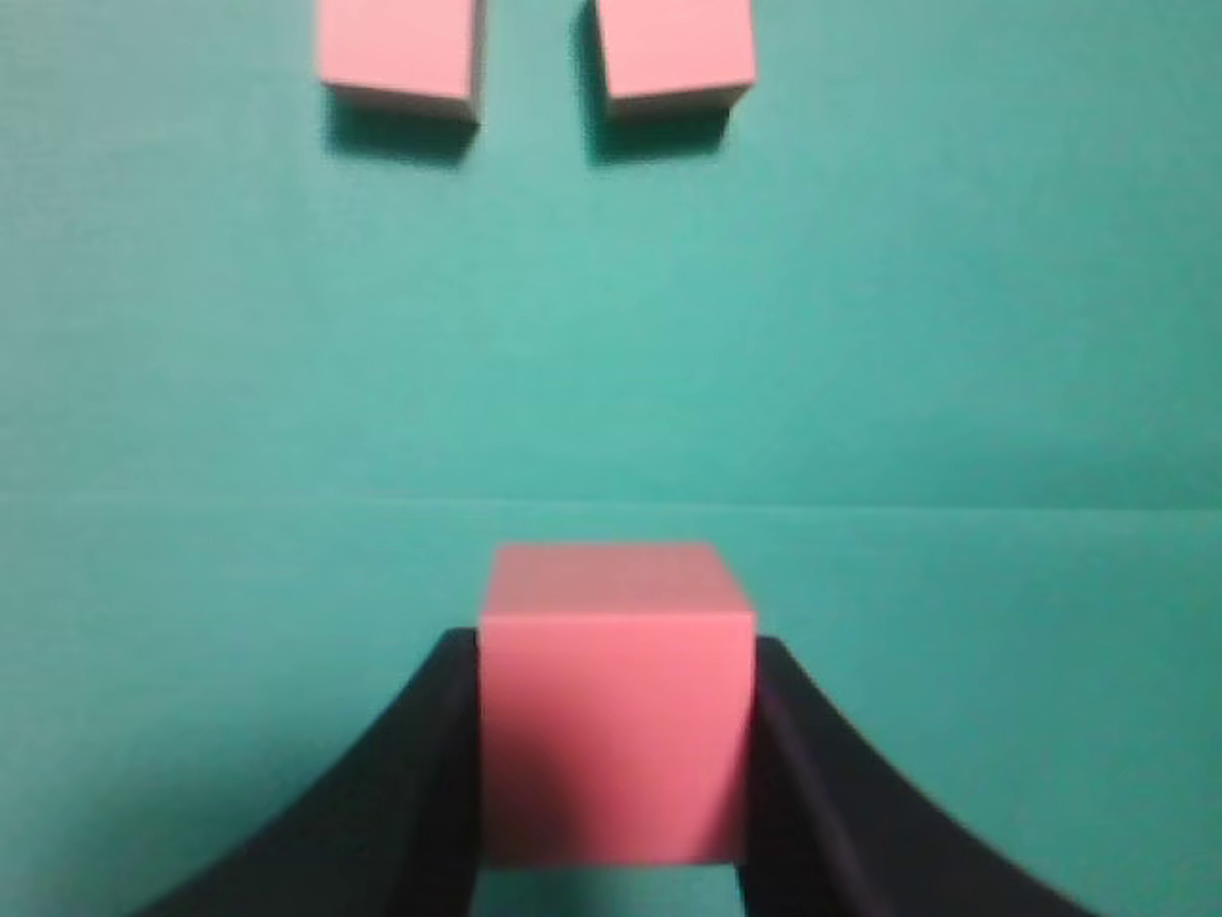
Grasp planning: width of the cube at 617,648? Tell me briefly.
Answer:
The width across the cube at 617,648 works out to 2.9cm.
